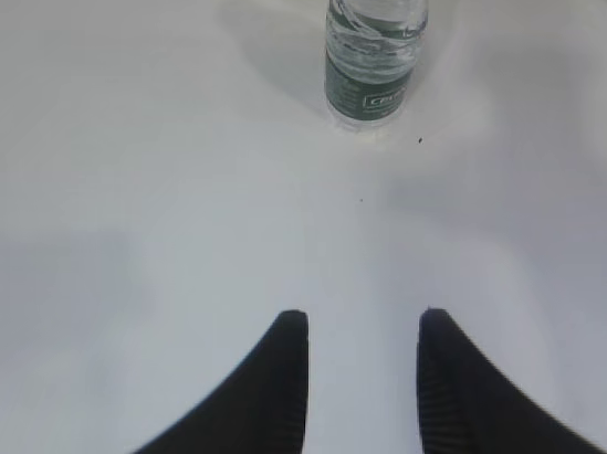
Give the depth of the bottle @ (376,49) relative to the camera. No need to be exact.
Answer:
approx. 12 inches
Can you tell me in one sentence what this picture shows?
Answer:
Two dark gripper fingers reach over a plain white surface toward a clear bottle with a green label at the top edge.
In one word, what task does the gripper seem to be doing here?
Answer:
Reaching
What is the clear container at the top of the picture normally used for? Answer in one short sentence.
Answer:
It is normally used to hold a drink such as water.
